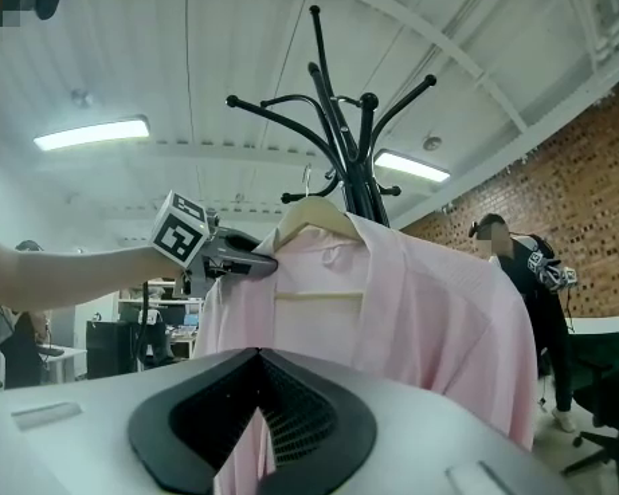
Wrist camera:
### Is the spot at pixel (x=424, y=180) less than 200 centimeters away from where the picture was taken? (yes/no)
no

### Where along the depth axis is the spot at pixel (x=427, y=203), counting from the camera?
330 centimeters

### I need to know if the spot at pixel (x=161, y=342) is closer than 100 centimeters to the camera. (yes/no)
no

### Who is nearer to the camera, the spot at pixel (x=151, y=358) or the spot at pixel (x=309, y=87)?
the spot at pixel (x=309, y=87)

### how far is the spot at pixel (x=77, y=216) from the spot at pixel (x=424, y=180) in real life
550 centimeters

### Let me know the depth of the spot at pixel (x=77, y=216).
183 centimeters

